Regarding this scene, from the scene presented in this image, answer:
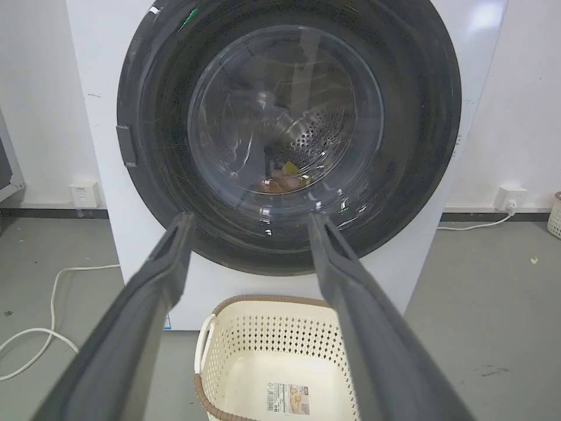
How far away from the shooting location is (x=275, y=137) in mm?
495

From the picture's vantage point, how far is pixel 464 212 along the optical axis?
1.208m

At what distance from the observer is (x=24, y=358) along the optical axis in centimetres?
58.3

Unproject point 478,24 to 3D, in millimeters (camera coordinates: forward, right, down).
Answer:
(405, 280, -263)

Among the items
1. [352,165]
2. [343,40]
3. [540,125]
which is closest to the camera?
[343,40]

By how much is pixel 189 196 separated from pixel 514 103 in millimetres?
1187

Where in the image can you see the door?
[286, 117]

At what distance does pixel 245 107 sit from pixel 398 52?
0.232 metres

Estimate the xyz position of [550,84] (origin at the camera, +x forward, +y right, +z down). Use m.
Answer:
(1.009, 0.941, -0.439)

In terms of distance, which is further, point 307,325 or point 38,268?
point 38,268

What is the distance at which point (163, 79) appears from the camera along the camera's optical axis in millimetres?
382

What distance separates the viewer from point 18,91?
86.1 cm

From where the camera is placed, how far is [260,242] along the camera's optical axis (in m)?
0.505

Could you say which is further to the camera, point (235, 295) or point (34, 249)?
point (34, 249)

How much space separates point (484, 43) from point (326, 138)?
10.24 inches

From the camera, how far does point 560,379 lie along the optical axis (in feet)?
2.116

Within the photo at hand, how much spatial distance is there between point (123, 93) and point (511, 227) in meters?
1.465

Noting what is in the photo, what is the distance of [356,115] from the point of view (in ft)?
1.550
